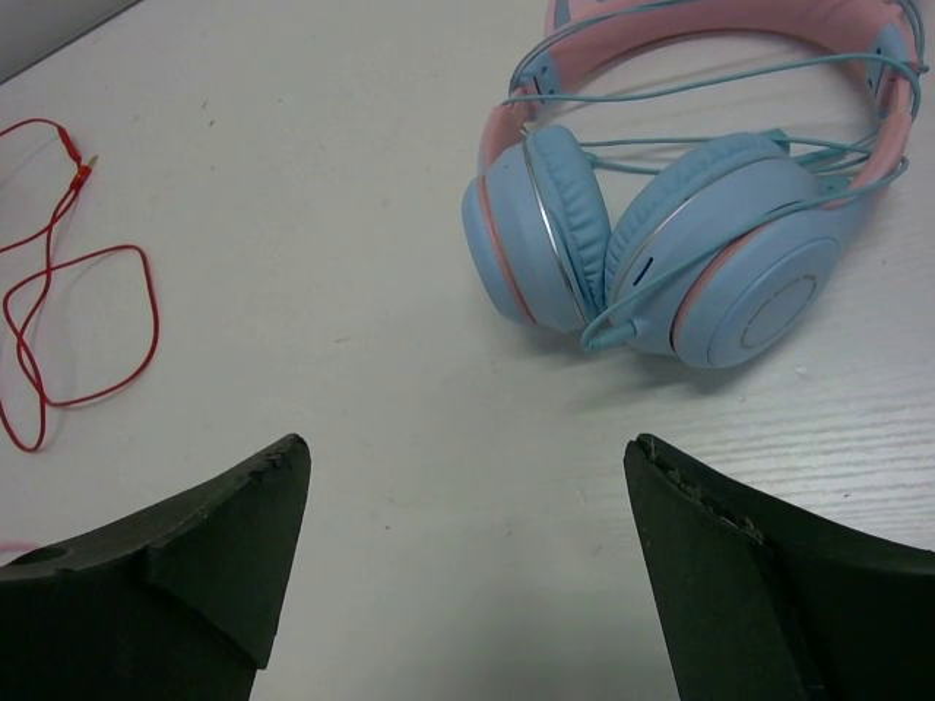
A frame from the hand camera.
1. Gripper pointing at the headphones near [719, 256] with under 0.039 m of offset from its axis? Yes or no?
no
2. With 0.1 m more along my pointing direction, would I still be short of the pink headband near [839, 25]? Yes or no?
yes
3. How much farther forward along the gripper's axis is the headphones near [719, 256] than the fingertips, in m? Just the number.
0.06
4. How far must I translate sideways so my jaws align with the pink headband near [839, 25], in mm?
right 159
